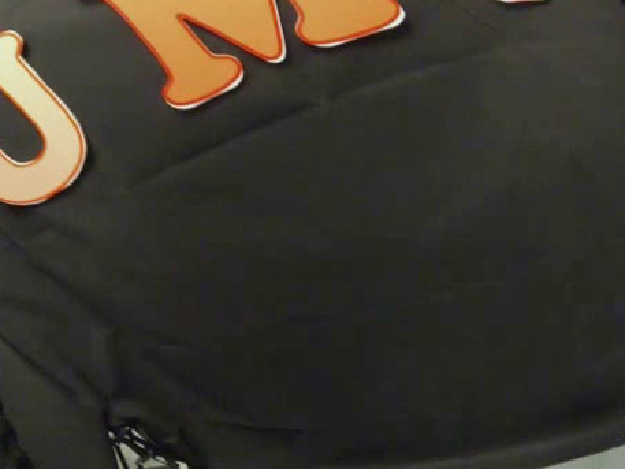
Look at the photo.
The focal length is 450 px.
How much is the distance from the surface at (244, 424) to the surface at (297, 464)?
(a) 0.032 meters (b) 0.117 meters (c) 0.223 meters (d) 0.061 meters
c
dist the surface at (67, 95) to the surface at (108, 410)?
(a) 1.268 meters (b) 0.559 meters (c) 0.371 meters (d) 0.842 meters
d
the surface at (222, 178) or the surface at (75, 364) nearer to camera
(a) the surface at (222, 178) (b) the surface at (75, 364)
a
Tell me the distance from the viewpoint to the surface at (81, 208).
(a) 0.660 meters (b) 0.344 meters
a
